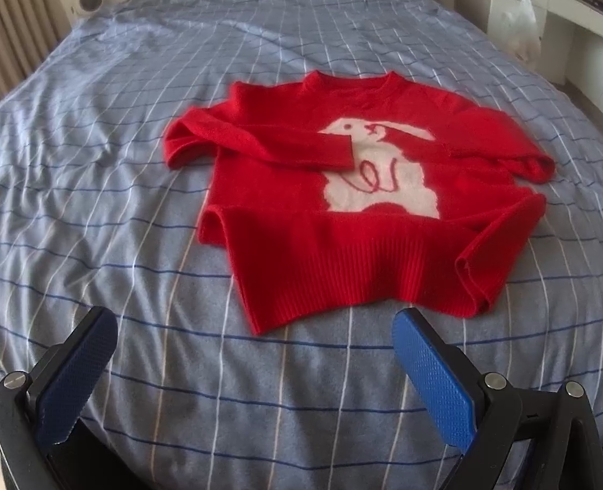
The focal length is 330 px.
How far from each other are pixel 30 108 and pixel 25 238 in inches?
17.49

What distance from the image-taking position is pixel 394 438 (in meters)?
0.217

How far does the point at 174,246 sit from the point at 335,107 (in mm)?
293

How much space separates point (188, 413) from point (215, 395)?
0.027 m

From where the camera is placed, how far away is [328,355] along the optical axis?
0.773ft

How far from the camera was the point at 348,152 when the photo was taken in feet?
1.145

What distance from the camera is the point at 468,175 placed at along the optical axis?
32.8cm

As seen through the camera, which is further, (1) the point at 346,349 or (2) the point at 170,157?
(2) the point at 170,157

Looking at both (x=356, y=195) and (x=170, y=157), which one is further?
(x=170, y=157)

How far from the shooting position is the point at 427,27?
2.363ft

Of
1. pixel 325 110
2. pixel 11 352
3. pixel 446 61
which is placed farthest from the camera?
pixel 446 61

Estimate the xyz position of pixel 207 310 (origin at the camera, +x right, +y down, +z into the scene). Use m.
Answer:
(-0.074, 0.054, 0.252)

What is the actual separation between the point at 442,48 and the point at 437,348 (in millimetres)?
758

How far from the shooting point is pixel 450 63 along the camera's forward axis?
54.3 centimetres

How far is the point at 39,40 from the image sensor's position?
51.84 inches

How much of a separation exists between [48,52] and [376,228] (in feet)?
8.053

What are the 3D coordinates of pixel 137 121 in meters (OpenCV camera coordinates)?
(-0.245, -0.185, 0.426)

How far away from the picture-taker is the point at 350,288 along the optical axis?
0.816ft

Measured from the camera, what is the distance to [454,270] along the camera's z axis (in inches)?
9.69

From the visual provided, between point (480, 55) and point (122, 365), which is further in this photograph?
point (480, 55)

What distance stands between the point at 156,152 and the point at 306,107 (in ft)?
0.695

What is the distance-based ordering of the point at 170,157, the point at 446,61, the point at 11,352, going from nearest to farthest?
the point at 11,352 → the point at 170,157 → the point at 446,61

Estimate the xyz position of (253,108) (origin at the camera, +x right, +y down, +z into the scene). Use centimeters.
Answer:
(-6.2, -18.3, 41.1)
